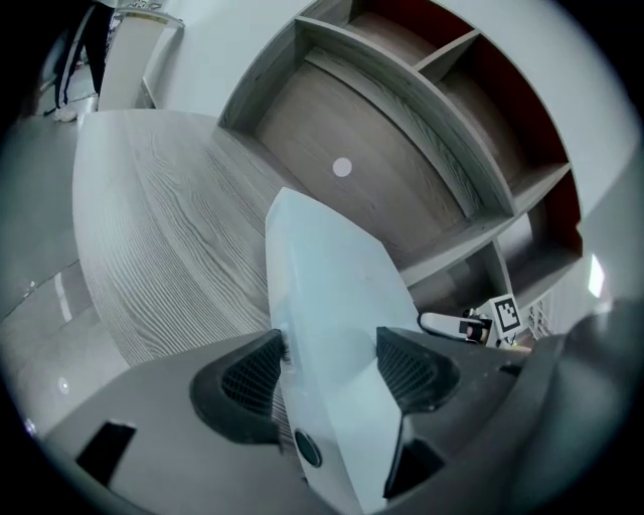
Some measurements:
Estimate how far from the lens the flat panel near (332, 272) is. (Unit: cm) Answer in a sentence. That's 11 centimetres.
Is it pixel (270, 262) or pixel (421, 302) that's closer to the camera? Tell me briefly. Going with pixel (270, 262).
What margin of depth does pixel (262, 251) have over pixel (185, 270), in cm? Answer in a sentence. It's 8 centimetres farther away.
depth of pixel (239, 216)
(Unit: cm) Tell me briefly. Maybe 20 centimetres.
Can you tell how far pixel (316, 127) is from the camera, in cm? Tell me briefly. Maybe 33 centimetres.
